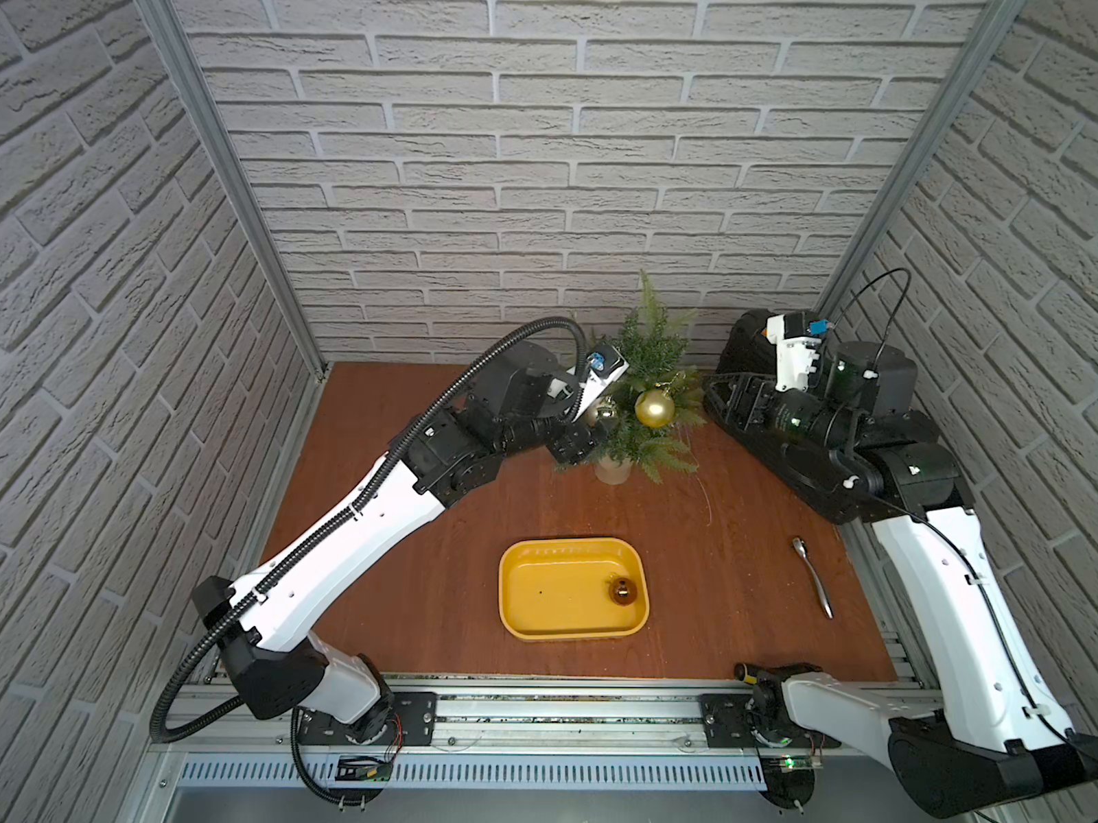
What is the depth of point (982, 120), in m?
0.747
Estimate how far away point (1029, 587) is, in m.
0.672
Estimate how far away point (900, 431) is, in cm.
47.8
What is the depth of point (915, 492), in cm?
43.1
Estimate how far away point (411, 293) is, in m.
1.112
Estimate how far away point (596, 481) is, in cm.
102.7
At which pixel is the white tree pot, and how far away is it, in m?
(609, 473), 1.003 m
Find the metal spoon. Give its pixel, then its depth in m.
(800, 544), 0.921 m
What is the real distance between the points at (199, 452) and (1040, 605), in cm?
125.4
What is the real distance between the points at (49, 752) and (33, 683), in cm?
9.4
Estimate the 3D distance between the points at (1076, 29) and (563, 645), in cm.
107.6
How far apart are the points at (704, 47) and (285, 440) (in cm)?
109.1
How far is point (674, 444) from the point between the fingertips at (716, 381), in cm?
18.7
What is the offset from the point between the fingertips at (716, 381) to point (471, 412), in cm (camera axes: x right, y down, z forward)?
-30.9, 4.3, -18.7
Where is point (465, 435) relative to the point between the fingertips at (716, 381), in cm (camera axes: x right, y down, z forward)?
-31.2, 6.5, -21.1
